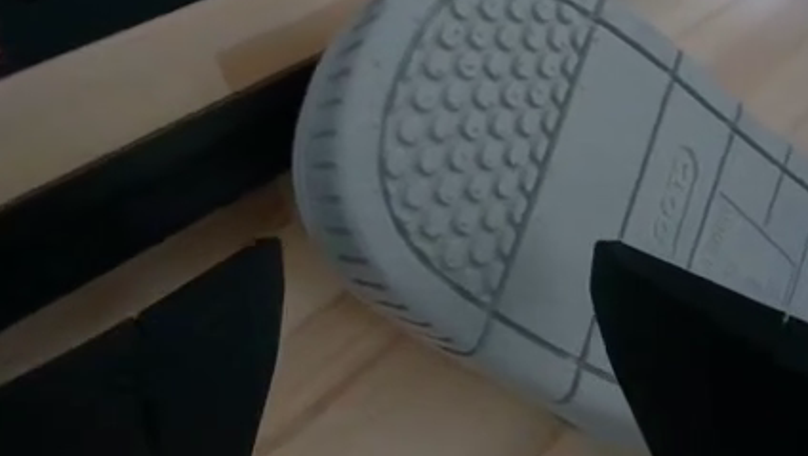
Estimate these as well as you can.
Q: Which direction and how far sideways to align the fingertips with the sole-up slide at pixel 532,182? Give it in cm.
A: 1.7 cm right
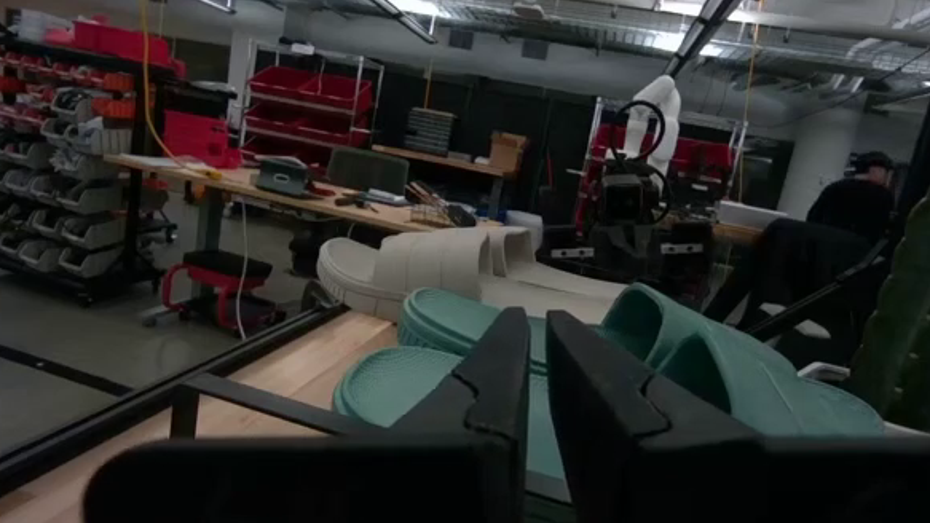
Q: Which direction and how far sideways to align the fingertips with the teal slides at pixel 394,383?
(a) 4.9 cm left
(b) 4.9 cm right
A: a
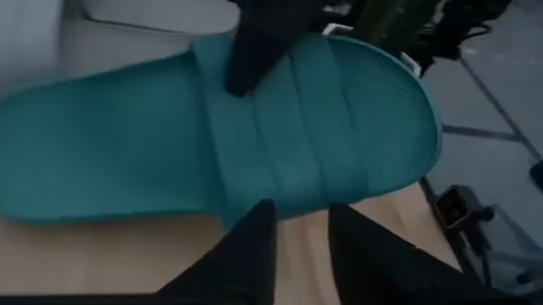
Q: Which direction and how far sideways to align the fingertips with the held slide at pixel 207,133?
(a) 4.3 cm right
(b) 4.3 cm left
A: b
